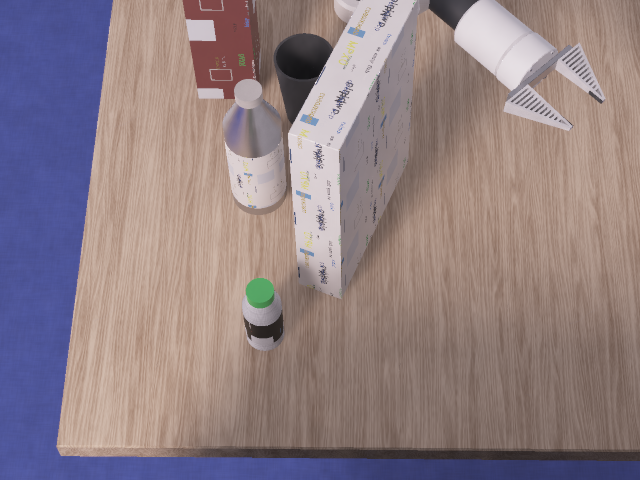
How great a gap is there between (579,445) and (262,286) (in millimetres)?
377

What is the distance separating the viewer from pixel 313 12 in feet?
5.631

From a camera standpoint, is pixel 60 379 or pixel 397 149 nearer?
pixel 397 149

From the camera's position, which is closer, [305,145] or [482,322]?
[305,145]

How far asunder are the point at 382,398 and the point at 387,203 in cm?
25.0

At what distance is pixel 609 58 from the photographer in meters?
1.668

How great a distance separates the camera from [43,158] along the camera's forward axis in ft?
8.522

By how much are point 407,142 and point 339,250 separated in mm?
208

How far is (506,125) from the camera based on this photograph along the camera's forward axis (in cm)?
161.8

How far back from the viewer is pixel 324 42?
155.3 cm

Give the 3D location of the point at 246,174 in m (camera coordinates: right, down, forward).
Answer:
(-0.083, -0.074, 1.488)

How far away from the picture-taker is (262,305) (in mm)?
1391

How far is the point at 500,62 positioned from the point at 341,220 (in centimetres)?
23.9

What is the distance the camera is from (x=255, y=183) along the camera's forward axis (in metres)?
1.501

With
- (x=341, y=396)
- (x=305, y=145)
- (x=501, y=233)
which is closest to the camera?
(x=305, y=145)

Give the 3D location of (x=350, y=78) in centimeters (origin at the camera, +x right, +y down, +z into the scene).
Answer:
(3.0, -15.7, 128.7)

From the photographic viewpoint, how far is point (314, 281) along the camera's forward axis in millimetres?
1491
